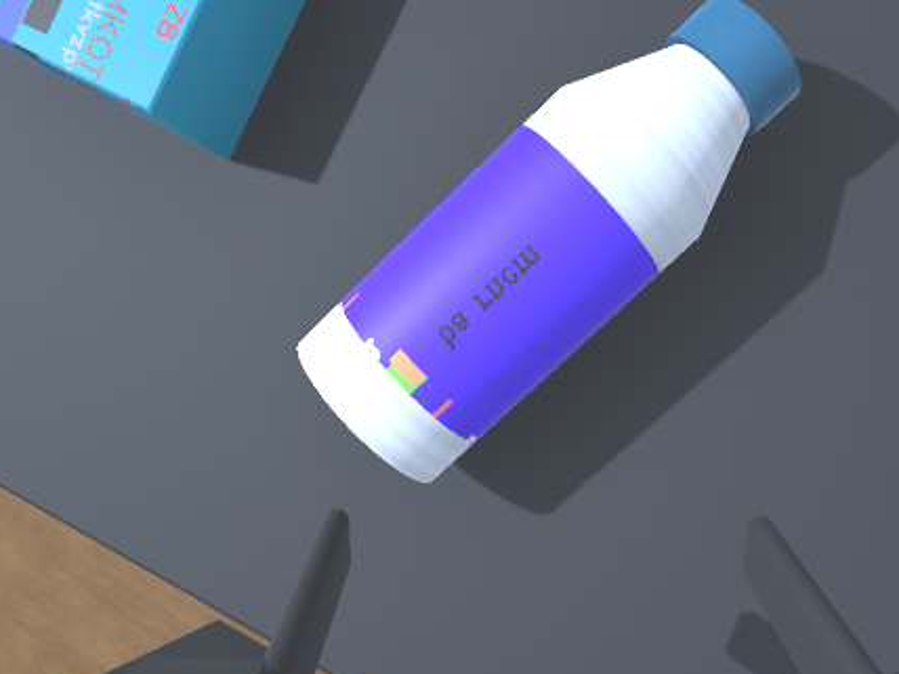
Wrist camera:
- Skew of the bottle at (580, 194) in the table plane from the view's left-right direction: 42°
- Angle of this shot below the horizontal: 75°
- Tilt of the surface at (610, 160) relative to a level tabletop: 5°
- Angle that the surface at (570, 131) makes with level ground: 23°
